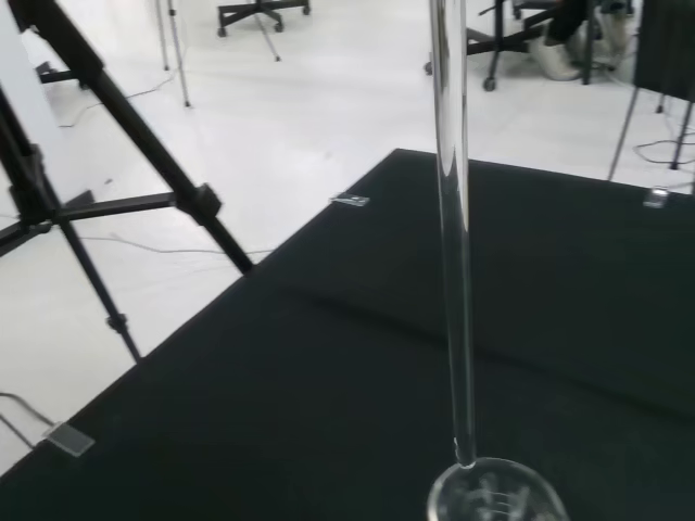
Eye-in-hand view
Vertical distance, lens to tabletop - 407 mm
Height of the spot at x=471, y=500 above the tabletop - 71 mm
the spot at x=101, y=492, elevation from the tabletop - 0 mm
